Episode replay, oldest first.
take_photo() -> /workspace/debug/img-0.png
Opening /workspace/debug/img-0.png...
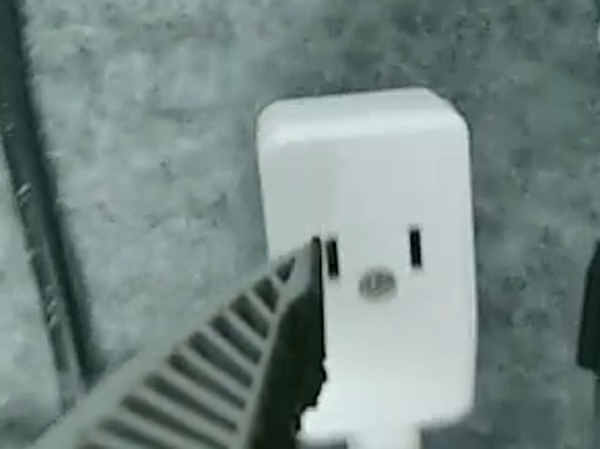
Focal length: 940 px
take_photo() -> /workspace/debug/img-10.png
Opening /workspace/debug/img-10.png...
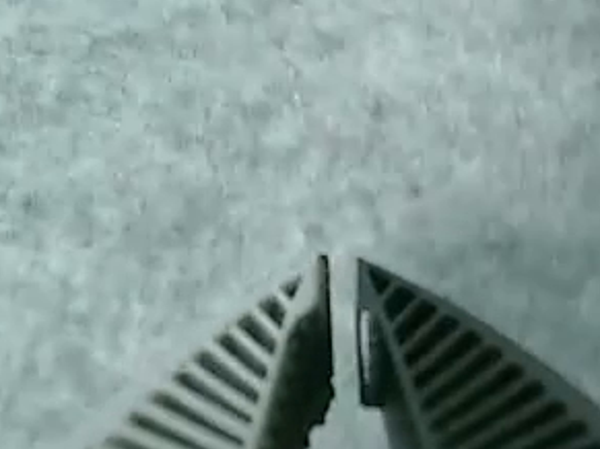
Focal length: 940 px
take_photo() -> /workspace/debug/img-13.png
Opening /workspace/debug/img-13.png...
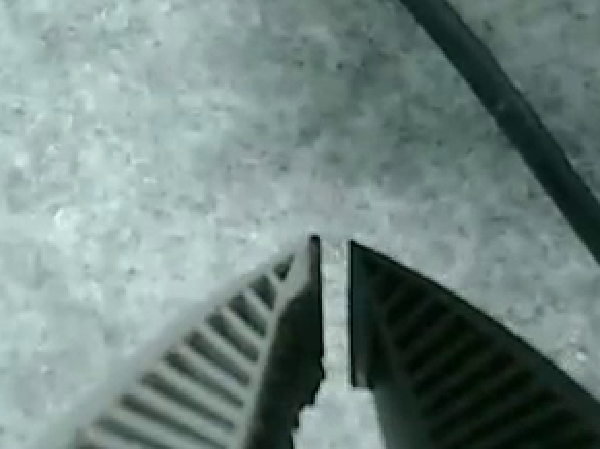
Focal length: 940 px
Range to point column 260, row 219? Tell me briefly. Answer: I'd say 14.3 centimetres.
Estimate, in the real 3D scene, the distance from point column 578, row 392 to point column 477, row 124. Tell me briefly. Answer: Best guess: 4.7 centimetres.
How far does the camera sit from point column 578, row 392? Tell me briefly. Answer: It's about 9.6 centimetres away.
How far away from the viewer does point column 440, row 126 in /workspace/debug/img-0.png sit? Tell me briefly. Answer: I'd say 14.1 centimetres.
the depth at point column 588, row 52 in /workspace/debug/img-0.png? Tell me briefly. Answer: It's roughly 15.9 centimetres from the lens.
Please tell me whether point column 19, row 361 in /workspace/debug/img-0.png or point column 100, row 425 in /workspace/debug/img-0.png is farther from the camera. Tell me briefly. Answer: Point column 19, row 361 in /workspace/debug/img-0.png is farther.
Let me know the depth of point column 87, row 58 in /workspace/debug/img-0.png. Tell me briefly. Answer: Close to 15.5 centimetres.
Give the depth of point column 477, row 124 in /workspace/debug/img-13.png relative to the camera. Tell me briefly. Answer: Its depth is about 13.1 centimetres.
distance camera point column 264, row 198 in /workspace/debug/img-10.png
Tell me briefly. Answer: 15.8 centimetres or so.
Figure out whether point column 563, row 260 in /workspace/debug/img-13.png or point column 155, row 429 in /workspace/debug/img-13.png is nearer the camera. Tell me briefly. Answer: Point column 155, row 429 in /workspace/debug/img-13.png is in front.
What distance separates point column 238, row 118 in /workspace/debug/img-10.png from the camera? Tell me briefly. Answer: It's about 15.9 centimetres away.
